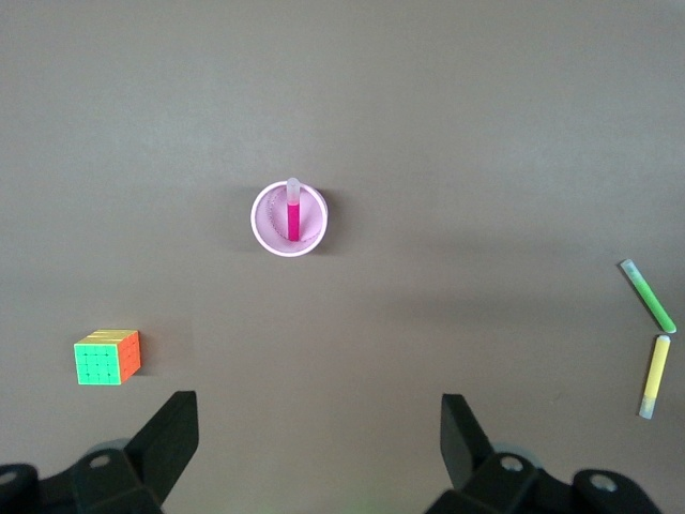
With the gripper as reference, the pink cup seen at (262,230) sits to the left.
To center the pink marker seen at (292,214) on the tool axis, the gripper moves 57 millimetres to the left and 89 millimetres up.
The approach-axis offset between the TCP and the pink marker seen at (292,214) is 365 millimetres.
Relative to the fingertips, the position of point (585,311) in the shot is higher.
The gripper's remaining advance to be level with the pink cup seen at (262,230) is 366 millimetres.
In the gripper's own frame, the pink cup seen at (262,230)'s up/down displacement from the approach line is 69 millimetres up.
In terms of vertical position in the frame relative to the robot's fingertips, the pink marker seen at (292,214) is further up.
